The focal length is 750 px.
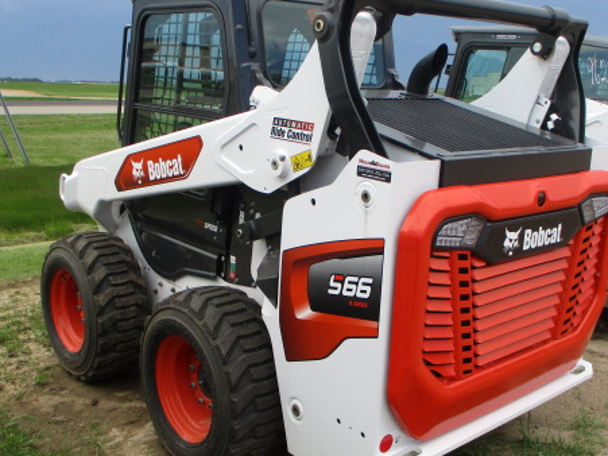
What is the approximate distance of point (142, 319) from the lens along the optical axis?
13.3ft

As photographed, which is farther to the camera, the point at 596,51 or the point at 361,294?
the point at 596,51

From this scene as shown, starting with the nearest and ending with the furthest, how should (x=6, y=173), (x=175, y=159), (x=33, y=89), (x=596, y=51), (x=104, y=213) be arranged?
1. (x=175, y=159)
2. (x=104, y=213)
3. (x=596, y=51)
4. (x=6, y=173)
5. (x=33, y=89)

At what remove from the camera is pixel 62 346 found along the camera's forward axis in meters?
4.42

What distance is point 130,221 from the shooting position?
435 centimetres

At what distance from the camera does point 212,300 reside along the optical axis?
10.4ft

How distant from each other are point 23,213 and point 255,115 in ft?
22.9

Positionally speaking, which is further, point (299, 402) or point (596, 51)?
point (596, 51)

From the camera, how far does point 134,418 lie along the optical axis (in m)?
3.84

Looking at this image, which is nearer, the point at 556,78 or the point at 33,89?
the point at 556,78

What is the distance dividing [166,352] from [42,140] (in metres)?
18.8

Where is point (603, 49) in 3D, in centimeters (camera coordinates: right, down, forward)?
(278, -166, 699)

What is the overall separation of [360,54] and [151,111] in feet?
5.65

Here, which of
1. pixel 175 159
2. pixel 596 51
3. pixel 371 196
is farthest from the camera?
pixel 596 51

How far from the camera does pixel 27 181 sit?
11332mm

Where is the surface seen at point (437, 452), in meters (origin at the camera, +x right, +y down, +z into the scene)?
(0.48, 0.81, 2.71)

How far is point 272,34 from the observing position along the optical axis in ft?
11.8

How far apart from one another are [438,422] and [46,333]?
3157 millimetres

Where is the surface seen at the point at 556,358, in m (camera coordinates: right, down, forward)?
(1.05, 0.54, 3.11)

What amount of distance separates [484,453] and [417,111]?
1596mm

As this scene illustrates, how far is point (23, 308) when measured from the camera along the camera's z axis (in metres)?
5.56

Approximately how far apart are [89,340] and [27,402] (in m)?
0.48

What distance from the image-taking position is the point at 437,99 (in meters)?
3.68
